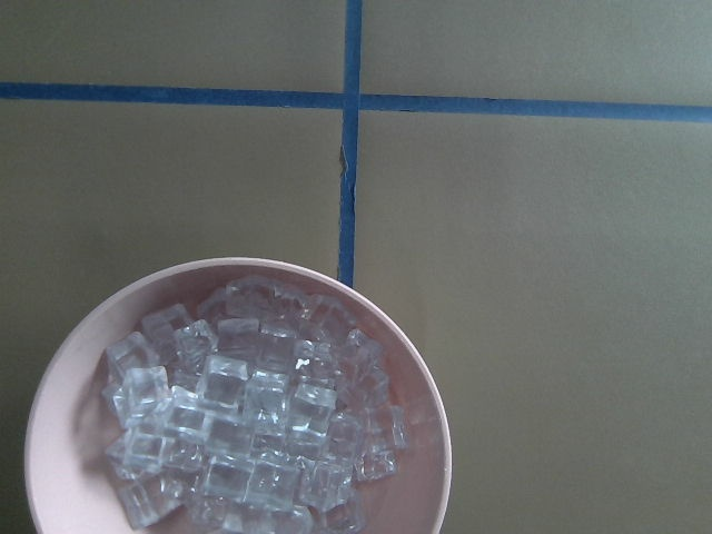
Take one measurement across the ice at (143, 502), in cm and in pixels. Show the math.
Real size ≈ 2.7 cm
Endpoints: (125, 511), (168, 492)
Size in the image = sqrt((168 - 125)^2 + (511 - 492)^2) = 47 px
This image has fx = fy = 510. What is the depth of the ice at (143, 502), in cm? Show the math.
Depth = focal length * real size / size in the image = 510 * 2.7 / 47 = 29.3 cm
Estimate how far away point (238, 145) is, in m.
0.332
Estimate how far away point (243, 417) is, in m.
0.274
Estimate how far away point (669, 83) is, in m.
0.339
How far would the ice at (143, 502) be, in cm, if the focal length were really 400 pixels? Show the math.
Depth = focal length * real size / size in the image = 400 * 2.7 / 47 = 23.0 cm
